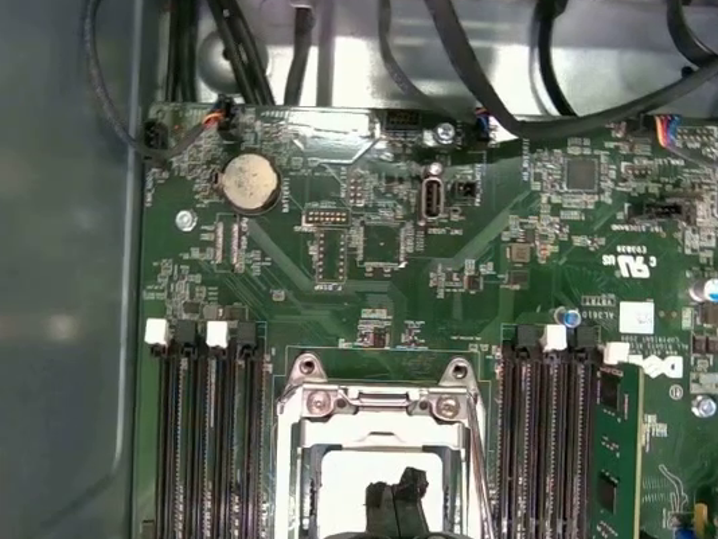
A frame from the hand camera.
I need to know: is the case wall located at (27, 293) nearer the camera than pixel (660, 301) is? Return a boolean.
True
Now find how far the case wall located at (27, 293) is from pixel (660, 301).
21.1 cm.
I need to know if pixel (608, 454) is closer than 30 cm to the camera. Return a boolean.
True
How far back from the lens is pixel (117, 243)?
18.7 cm.
